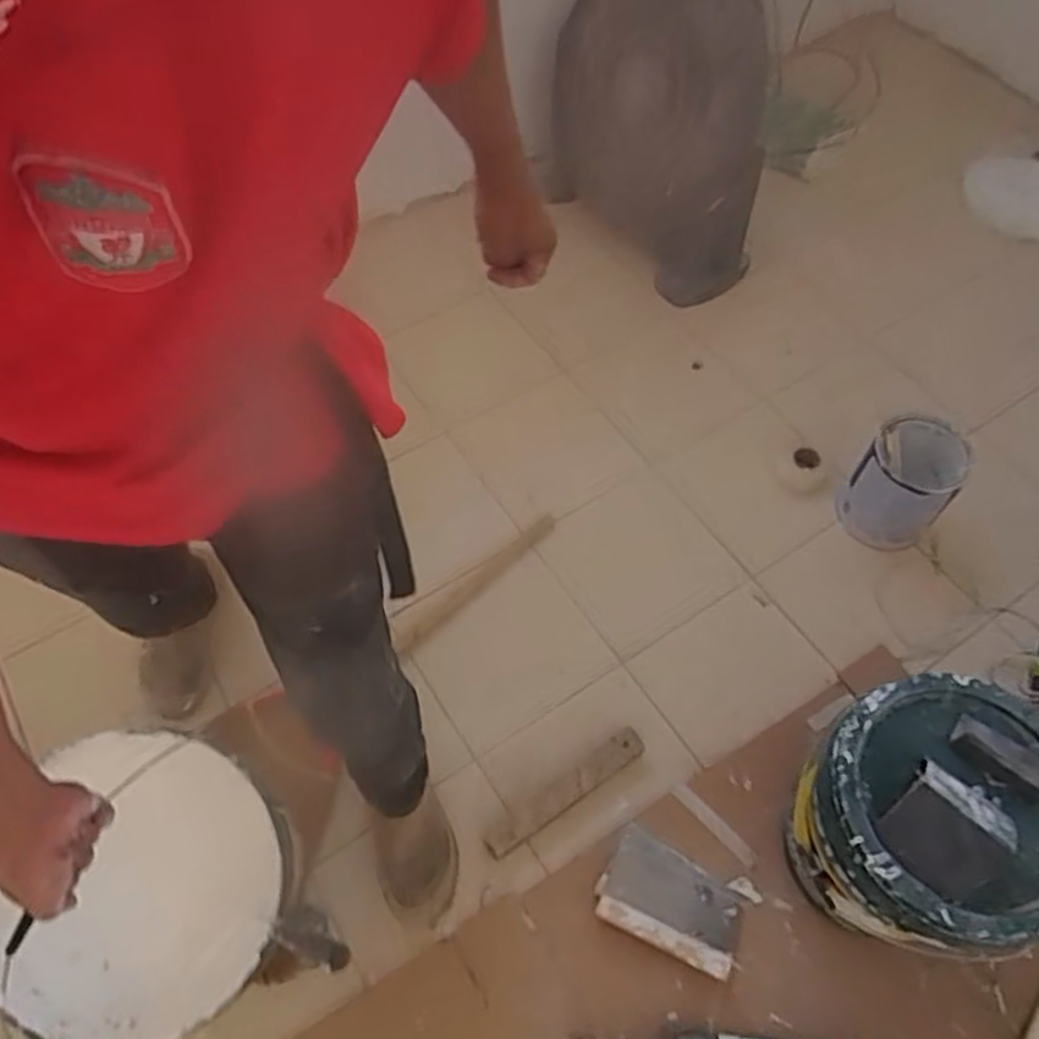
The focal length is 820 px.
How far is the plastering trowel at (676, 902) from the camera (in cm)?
123.0
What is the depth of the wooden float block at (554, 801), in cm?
132.1
